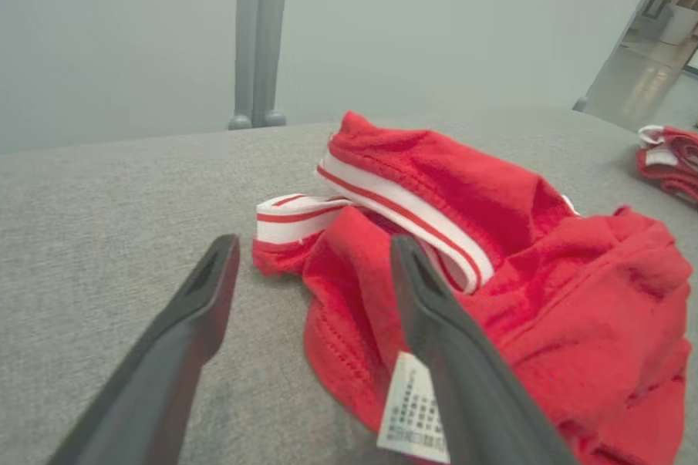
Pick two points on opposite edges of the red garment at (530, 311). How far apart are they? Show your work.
Physical span ≈ 19.9 cm
Edge pixels: (254, 246), (689, 349)
Span in the image = √((689 - 254)² + (349 - 246)²) = 447 px
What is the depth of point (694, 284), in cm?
24.2
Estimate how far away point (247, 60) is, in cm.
58.2
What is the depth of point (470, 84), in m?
0.81
